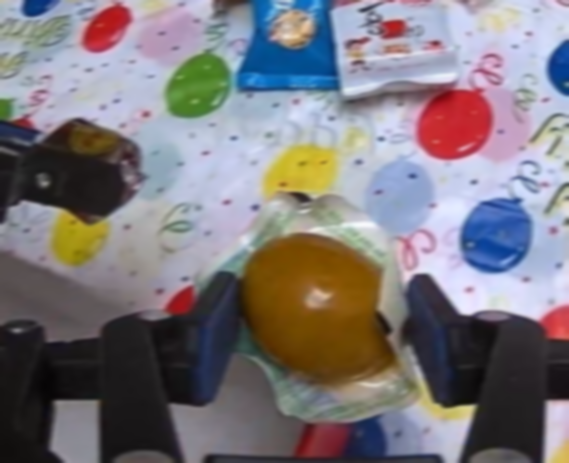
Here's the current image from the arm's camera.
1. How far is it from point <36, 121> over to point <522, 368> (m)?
roughly 0.398 metres
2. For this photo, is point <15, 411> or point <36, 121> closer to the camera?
point <15, 411>
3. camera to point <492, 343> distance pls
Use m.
roughly 0.096 metres
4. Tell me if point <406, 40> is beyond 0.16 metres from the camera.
yes
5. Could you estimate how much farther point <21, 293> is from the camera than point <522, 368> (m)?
roughly 0.248 metres
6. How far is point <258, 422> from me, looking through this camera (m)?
roughly 0.302 metres
